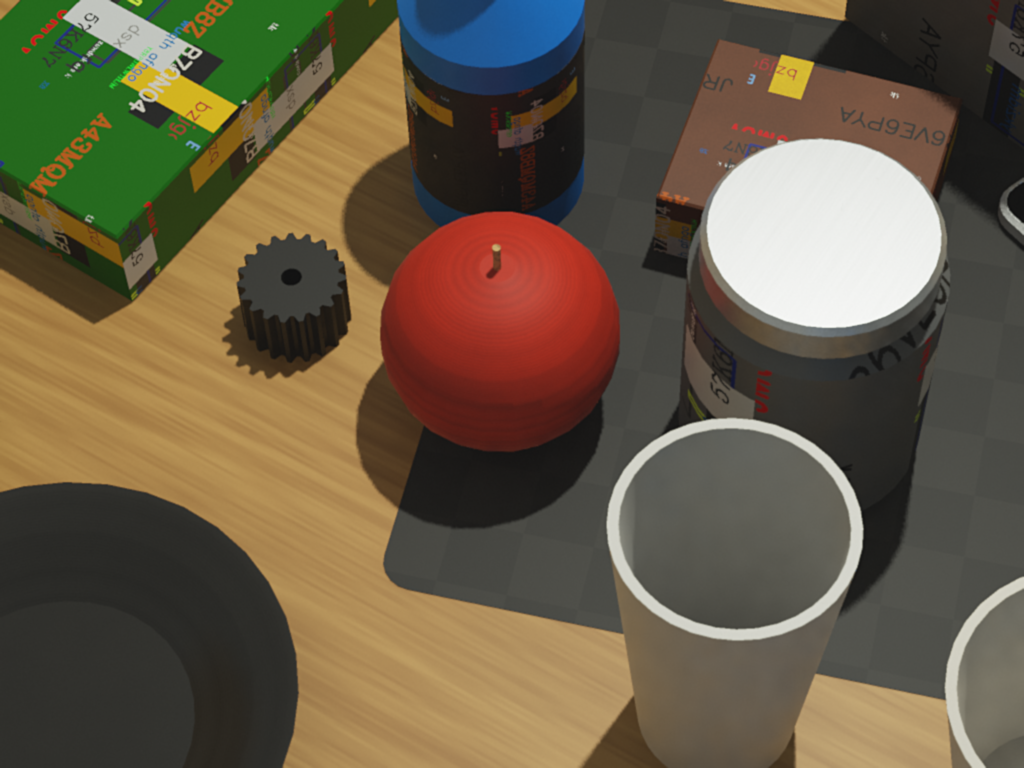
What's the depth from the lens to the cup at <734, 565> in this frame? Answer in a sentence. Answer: I'd estimate 755 millimeters.
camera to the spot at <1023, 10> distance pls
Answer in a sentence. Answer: It's about 846 millimeters away.
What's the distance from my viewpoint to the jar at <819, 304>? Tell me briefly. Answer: Estimated at 731 millimeters.
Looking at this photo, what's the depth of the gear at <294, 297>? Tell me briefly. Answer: Estimated at 839 millimeters.
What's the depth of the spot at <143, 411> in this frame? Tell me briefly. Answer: Roughly 844 millimeters from the viewpoint.
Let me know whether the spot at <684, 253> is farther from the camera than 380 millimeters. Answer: Yes
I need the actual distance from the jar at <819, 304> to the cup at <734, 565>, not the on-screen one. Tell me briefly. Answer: Around 82 millimeters.
